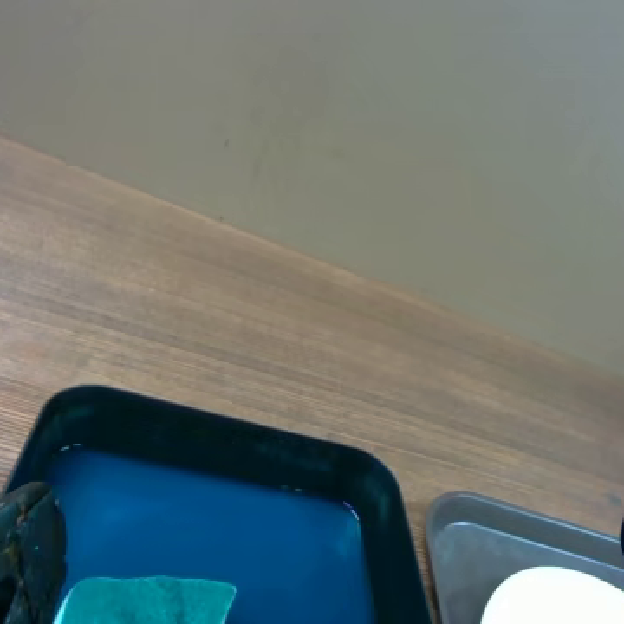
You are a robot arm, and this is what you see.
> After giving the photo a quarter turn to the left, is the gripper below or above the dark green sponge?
above
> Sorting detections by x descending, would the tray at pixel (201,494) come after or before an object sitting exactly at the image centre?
after
